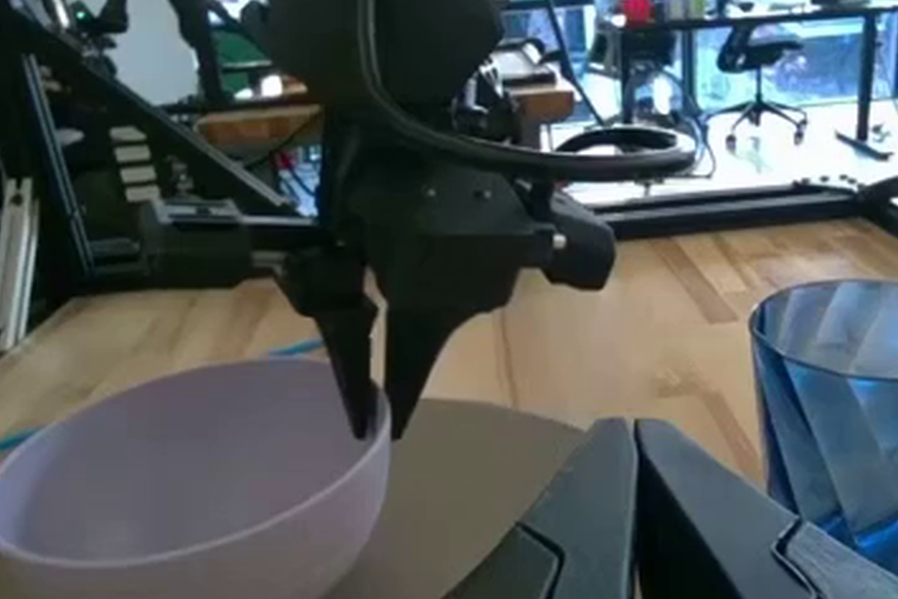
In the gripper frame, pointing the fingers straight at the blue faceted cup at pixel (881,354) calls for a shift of 10.9 centimetres to the right and 6.7 centimetres down.
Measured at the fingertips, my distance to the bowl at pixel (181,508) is 32.7 centimetres.
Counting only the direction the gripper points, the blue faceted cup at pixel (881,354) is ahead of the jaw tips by 19.6 centimetres.
